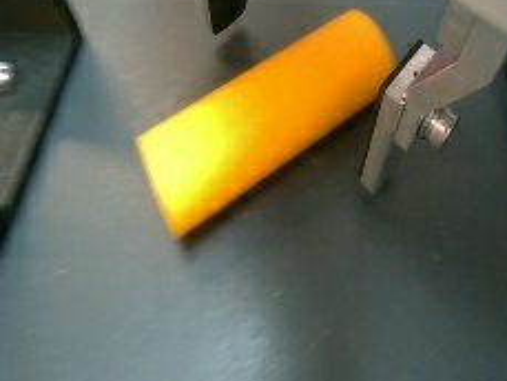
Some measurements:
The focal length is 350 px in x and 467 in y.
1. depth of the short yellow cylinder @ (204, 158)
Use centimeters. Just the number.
11.8
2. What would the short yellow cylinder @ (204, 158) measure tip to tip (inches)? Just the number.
3.9
